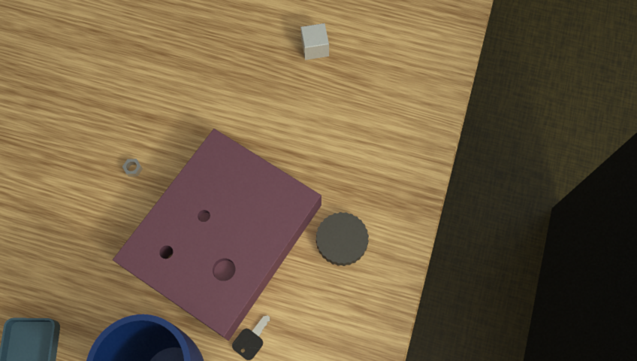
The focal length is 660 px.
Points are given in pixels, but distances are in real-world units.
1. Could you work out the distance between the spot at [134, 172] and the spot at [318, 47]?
22.8cm
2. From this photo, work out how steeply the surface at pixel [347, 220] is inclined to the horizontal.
0°
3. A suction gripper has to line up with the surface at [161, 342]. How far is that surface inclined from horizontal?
81°
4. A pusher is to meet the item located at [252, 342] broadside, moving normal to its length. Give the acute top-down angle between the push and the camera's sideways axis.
38°
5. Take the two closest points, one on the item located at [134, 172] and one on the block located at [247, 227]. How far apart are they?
4.6cm
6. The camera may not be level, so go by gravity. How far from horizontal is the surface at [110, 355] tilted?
89°
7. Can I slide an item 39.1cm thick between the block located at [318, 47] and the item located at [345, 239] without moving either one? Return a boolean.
false
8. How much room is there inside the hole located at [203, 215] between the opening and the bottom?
0.9cm
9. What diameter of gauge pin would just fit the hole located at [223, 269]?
2.1cm
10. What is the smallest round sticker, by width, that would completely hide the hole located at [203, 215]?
1.2cm
